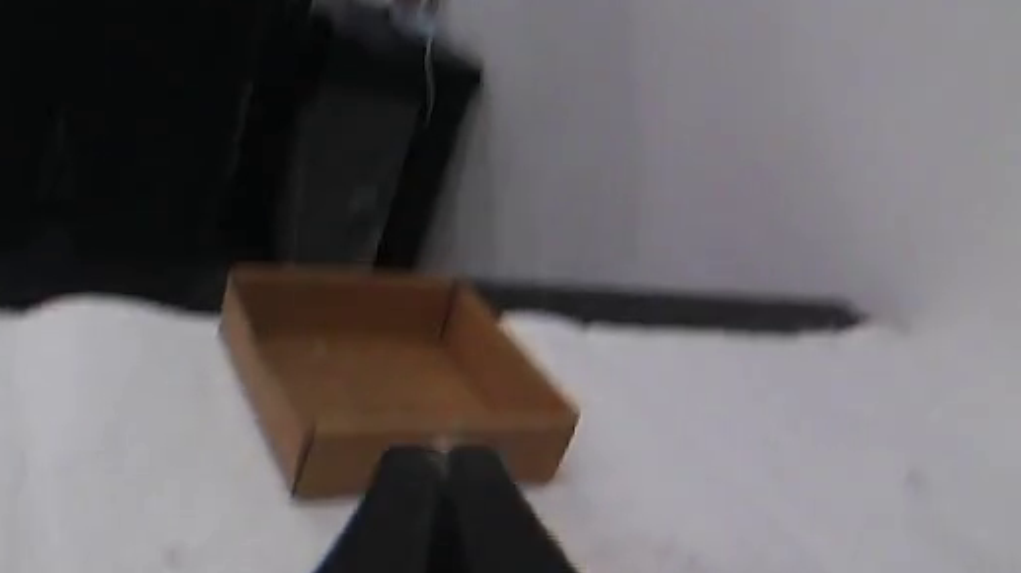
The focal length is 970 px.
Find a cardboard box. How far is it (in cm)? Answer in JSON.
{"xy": [344, 459], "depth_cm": 45.5}
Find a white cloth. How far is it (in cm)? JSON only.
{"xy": [28, 451], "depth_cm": 43.6}
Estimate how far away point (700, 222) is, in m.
1.094
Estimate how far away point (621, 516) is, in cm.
52.1
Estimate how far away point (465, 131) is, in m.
1.625
